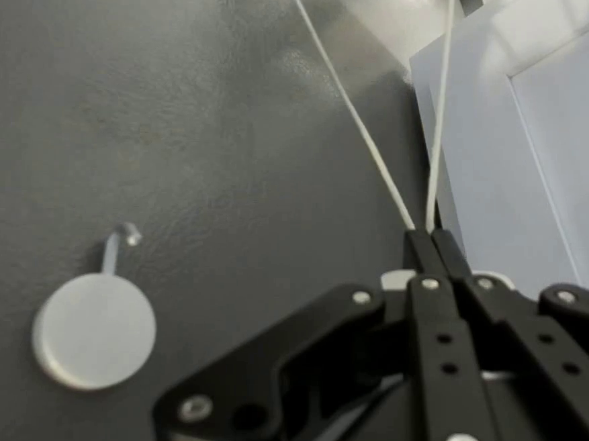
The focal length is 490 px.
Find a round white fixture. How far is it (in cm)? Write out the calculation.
Position in the image: (94, 331)
Endpoints: (71, 280), (149, 356)
Span in pixels = √((149 - 71)² + (356 - 280)²) = 109 px
Physical span ≈ 3.3 cm
Distance = focal length · physical span / span in pixels = 490 · 3.3 / 109 = 14.8 cm
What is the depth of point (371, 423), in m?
0.085
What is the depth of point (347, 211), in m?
0.286
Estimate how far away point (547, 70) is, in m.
0.310
